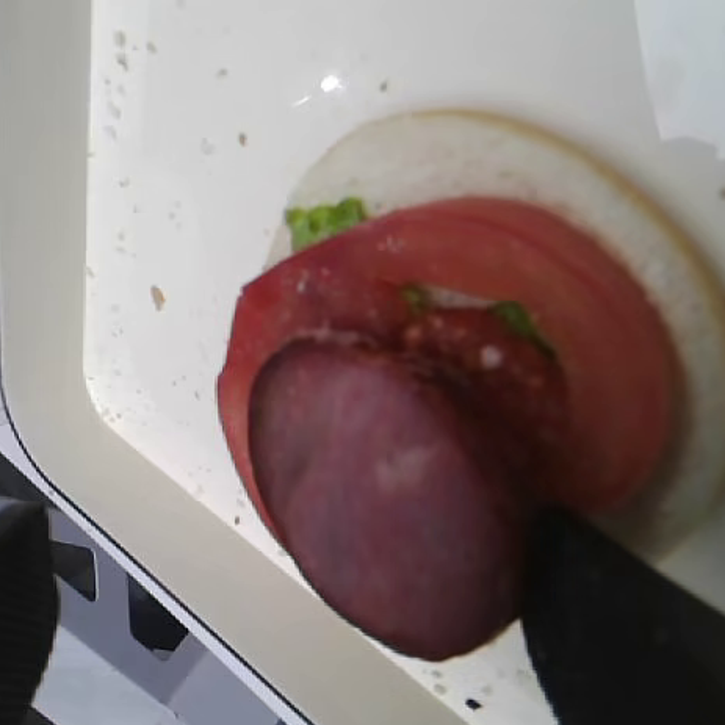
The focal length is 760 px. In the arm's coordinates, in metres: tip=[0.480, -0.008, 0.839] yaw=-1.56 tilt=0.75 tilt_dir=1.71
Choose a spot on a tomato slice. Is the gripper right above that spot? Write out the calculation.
Tomato slice: pixel (616, 321)
Where the gripper would land: (329, 533)
Offset right in the picture ≈ 0.029 m
Offset up in the picture ≈ 0.038 m
Picture right, in the arm's axes = (cos(yaw), sin(yaw)) = (cos(-1.56), sin(-1.56)) = (0.011, -1.000)
Picture up, in the arm's axes = (-sin(yaw), cos(yaw)) = (1.000, 0.011)
Move = offset right × picture right + offset up × picture up = 0.029 × (0.011, -1.000) + 0.038 × (1.000, 0.011) = (0.038, -0.029) m
Goal = tip + move = (0.480, -0.008) + (0.038, -0.029) = (0.518, -0.037) m
Distance to move = √(0.038² + (-0.029)²) = 0.048 m
Lined up (within 0.02 m)? 0.048 ≥ 0.02, so no
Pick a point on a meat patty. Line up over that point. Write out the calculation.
Meat patty: pixel (389, 501)
Where the gripper would land: (329, 533)
Offset right in the picture ≈ 0.010 m
Offset up in the picture ≈ 0.010 m
Picture right, in the arm's axes = (cos(yaw), sin(yaw)) = (cos(-1.56), sin(-1.56)) = (0.011, -1.000)
Picture up, in the arm's axes = (-sin(yaw), cos(yaw)) = (1.000, 0.011)
Move = offset right × picture right + offset up × picture up = 0.010 × (0.011, -1.000) + 0.010 × (1.000, 0.011) = (0.010, -0.010) m
Goal = tip + move = (0.480, -0.008) + (0.010, -0.010) = (0.490, -0.018) m
Distance to move = √(0.010² + (-0.010)²) = 0.014 m
Lined up before moving (within 0.02 m)? 0.014 < 0.02, so yes
